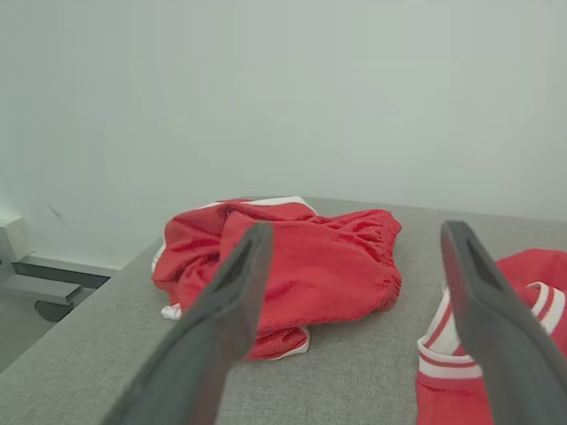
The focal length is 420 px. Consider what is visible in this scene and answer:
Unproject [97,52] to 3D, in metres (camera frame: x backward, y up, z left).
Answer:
(-0.764, 0.271, 0.310)

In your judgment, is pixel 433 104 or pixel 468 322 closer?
pixel 468 322

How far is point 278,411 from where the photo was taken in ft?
0.853

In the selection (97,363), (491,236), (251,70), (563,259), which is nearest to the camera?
(563,259)

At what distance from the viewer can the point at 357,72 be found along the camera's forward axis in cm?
61.9

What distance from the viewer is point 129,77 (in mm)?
761

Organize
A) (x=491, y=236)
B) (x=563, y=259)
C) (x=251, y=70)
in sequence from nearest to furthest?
(x=563, y=259), (x=491, y=236), (x=251, y=70)

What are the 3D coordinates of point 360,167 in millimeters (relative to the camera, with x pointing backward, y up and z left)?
(-673, 74, -127)

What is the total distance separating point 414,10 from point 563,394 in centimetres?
60.4

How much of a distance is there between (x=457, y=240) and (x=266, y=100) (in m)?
0.626

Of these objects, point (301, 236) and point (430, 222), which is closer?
point (301, 236)

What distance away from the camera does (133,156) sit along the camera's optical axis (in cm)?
82.4

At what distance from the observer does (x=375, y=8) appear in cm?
57.7

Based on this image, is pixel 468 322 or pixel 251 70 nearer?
pixel 468 322

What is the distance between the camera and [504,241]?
0.397 metres

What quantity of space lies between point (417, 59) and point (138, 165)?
53.4 cm

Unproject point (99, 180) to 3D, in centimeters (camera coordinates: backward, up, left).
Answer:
(-87.6, 6.3, 35.0)

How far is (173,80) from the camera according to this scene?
28.88 inches

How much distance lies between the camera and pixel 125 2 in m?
0.709

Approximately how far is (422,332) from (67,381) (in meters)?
0.255

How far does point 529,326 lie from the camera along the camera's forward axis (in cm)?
6.9

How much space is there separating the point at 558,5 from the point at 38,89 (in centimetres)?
87.2

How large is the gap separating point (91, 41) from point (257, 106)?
12.13 inches
